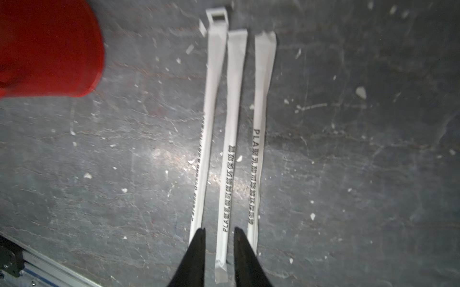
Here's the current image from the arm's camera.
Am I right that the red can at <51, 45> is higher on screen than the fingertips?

Yes.

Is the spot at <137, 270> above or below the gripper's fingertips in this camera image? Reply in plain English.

The spot at <137, 270> appears below the gripper's fingertips in the camera image.

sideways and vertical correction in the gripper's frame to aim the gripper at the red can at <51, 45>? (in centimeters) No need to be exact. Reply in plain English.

The in-plane displacement from the gripper axis to the red can at <51, 45> amounts to 12 centimeters to the left and 10 centimeters up.

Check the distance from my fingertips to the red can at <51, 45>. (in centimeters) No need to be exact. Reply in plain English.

The distance separating the red can at <51, 45> from the fingertips is 17 centimeters.

